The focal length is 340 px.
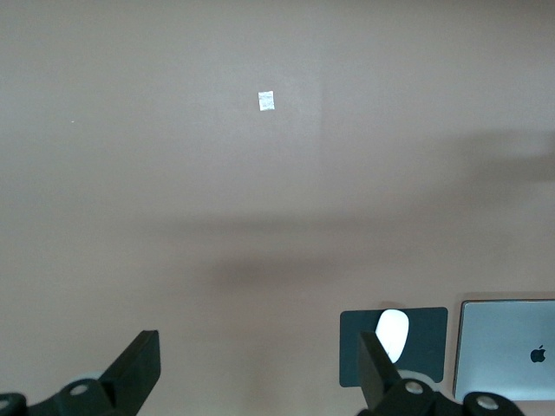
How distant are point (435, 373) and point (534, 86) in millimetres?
553

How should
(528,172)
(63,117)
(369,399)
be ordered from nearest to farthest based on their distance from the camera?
(369,399), (63,117), (528,172)

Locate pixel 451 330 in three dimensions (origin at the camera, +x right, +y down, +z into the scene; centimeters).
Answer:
(33.0, 23.0, 64.4)

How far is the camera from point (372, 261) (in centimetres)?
61.4

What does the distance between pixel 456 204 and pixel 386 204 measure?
0.128 metres

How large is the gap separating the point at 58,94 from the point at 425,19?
1.994 ft

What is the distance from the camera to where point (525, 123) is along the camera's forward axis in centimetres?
57.3

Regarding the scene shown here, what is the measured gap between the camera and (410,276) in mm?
622

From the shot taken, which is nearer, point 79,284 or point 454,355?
point 79,284

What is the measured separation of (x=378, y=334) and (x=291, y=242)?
240 millimetres

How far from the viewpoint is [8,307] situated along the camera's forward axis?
0.613m

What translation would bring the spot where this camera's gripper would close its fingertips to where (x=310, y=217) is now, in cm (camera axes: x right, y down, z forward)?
(6.3, -5.3, 43.1)

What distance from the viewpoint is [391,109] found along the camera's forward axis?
563 mm

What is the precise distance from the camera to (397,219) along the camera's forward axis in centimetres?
60.0

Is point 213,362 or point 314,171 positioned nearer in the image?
point 314,171

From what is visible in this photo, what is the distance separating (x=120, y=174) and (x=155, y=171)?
0.196 feet

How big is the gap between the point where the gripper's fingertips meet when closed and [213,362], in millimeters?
546

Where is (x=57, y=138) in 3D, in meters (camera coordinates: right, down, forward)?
(-0.373, -0.123, 0.558)

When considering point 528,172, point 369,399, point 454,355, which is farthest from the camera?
point 454,355

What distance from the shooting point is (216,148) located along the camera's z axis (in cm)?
56.8

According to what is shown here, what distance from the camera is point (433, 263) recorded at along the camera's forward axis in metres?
0.618

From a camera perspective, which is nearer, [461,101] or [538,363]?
[461,101]

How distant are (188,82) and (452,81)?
0.437m

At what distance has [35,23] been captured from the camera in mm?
524

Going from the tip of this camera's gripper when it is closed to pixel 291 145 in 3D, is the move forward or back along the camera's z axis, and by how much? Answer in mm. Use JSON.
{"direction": "forward", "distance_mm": 406}

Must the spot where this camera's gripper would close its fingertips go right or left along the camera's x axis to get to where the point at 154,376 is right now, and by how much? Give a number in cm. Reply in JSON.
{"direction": "left", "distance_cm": 4.4}

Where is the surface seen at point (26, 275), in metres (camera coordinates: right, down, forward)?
(-0.459, 0.115, 0.602)
